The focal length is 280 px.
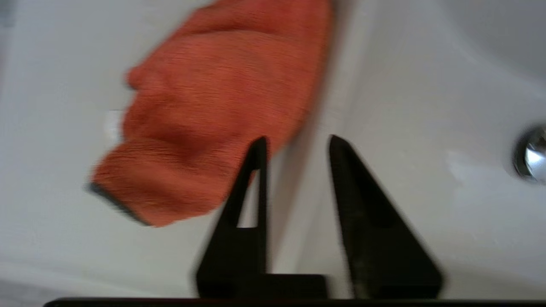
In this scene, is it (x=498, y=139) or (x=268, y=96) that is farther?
(x=498, y=139)

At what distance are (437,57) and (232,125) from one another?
0.248 metres

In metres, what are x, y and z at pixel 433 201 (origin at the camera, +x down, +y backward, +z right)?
(0.048, -0.306, 0.179)

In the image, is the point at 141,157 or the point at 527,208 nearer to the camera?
the point at 141,157

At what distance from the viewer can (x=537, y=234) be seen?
33.2cm

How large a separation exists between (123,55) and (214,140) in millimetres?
106

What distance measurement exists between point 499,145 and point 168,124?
1.170 feet

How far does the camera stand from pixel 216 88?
0.580 ft

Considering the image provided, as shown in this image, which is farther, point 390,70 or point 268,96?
point 390,70

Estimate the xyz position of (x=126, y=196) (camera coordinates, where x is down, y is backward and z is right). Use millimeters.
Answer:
(22, -155, -84)

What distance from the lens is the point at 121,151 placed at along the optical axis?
156 millimetres

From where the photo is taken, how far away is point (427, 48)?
29.2cm

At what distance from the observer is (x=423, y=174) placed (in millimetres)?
302

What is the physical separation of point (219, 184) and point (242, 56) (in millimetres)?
85

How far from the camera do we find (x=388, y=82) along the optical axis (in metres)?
0.290

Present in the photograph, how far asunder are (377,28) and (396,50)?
0.032 metres

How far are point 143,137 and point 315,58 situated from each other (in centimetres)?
12.4

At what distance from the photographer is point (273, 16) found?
18.7 cm

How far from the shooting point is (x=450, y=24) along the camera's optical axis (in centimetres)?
28.6

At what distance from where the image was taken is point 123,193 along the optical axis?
6.07 inches

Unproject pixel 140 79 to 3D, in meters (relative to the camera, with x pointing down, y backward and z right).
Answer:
(-0.054, -0.188, -0.092)
